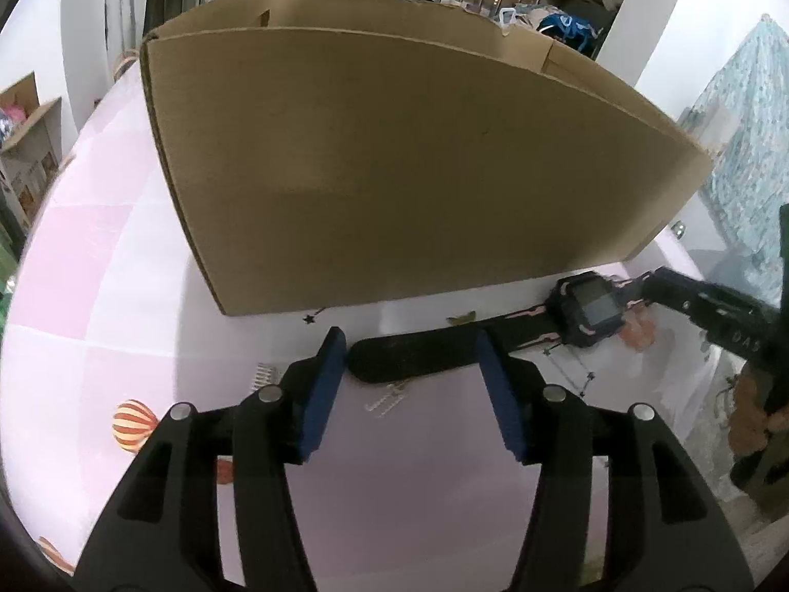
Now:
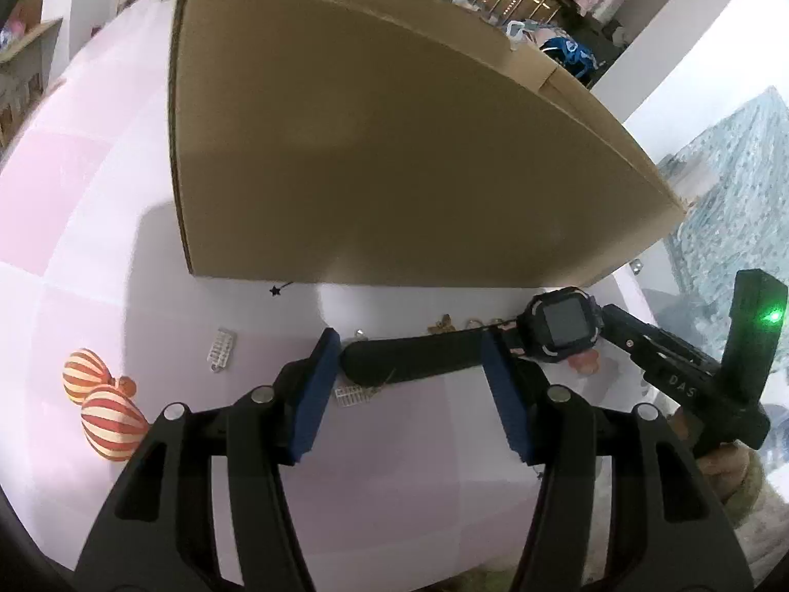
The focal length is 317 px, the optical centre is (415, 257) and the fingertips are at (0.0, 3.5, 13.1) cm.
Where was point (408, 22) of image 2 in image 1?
[395, 32]
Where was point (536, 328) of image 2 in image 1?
[569, 309]
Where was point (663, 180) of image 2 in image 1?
[686, 135]
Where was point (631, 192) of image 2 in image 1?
[653, 150]
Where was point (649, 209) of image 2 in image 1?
[674, 164]
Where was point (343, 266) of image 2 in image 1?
[371, 283]
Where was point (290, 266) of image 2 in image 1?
[317, 292]
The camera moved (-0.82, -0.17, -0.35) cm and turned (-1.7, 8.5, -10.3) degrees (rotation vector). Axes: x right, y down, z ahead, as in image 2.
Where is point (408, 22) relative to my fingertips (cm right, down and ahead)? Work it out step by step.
Match in image 1: (395, 32)
Lens distortion: too large to triangulate
Depth by eye ≈ 21.7 cm
Right of the camera ≈ -0.5 cm
Down from the camera ≈ -20.2 cm
Offset = (right, down, depth) − fingertips = (-0.5, -20.2, 21.7) − (0.0, 3.5, 13.1) = (-0.5, -23.7, 8.6) cm
Between the fingers? no
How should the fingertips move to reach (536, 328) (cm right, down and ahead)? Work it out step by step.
Match in image 1: (569, 309)
Lens distortion: too large to triangulate
Depth by eye ≈ 16.1 cm
Right of the camera ≈ 6.6 cm
Down from the camera ≈ 3.9 cm
Offset = (right, down, depth) − fingertips = (6.6, 3.9, 16.1) − (0.0, 3.5, 13.1) = (6.6, 0.4, 3.0) cm
Between the fingers? no
